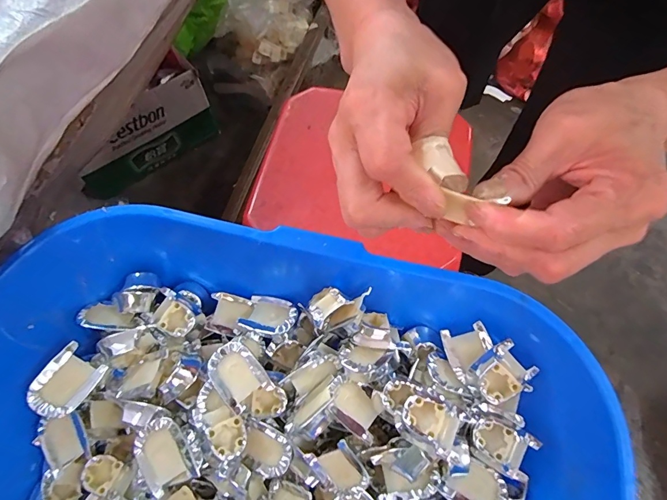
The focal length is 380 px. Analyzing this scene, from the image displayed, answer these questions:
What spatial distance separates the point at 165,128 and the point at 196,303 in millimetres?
819

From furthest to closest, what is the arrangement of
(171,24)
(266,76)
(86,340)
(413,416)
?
1. (266,76)
2. (171,24)
3. (86,340)
4. (413,416)

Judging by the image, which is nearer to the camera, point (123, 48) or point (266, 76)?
point (123, 48)

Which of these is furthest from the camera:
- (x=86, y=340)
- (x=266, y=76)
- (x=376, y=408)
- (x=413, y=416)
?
(x=266, y=76)

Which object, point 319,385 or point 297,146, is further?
point 297,146

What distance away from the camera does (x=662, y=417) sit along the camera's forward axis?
82.8 centimetres

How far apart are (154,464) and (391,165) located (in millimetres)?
303

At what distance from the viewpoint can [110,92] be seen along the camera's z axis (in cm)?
42.7

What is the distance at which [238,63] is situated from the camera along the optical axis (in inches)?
46.97

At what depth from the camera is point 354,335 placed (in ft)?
1.160

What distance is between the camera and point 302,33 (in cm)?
120.0

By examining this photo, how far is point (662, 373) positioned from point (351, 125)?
1.066 m

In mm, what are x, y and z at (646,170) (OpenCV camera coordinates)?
(128, -33, 157)

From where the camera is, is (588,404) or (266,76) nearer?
(588,404)

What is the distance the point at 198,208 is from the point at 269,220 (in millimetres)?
634

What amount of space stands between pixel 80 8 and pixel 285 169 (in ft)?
0.906

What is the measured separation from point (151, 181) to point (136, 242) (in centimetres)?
82.5

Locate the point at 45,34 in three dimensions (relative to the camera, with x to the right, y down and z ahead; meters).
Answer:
(-0.251, -0.188, 0.335)

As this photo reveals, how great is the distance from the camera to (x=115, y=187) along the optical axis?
41.05 inches

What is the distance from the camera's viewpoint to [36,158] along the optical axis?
1.128 feet

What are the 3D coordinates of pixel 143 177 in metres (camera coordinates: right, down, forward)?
(-0.539, -0.207, 1.086)

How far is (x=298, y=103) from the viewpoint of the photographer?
23.77 inches

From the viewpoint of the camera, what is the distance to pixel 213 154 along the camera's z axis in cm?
116.0
